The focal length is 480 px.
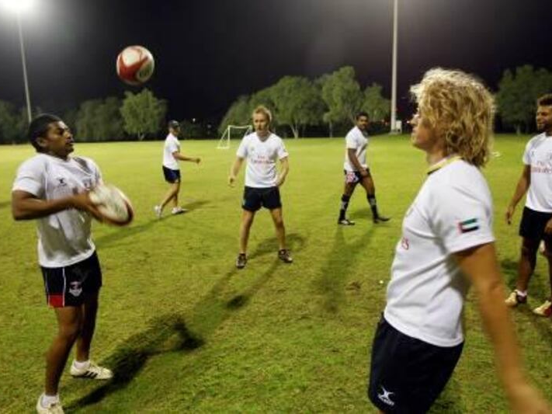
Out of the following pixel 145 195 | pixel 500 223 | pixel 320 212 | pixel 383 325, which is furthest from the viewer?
pixel 145 195

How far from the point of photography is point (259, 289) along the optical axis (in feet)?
21.8

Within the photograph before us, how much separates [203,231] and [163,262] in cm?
240

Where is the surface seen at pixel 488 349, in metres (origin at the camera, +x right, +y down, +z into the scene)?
(2.13, 1.43, 4.70)

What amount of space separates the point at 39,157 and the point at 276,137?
4705 mm

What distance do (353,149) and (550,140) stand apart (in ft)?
17.4

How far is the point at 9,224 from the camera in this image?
11.7m

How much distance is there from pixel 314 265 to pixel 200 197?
27.5ft

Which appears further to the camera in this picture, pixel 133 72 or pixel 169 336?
pixel 133 72

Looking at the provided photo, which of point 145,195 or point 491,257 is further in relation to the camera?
point 145,195

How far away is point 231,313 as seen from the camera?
19.1ft

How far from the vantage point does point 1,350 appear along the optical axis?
4985 mm

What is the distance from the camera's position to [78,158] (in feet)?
13.5

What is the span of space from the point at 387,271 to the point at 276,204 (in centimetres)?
202

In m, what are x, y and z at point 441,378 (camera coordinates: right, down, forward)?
(0.81, 0.84, 2.30)

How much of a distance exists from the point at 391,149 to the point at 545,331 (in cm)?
3231

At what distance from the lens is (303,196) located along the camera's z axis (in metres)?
15.0

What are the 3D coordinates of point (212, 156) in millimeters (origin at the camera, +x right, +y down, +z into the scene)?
(-4665, -3704, 35077)

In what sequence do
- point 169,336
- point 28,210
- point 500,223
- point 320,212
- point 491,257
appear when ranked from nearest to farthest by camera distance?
1. point 491,257
2. point 28,210
3. point 169,336
4. point 500,223
5. point 320,212

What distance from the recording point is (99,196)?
3.42 m

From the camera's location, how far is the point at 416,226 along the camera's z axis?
213 cm

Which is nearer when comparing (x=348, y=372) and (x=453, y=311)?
(x=453, y=311)

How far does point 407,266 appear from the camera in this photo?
2271 millimetres
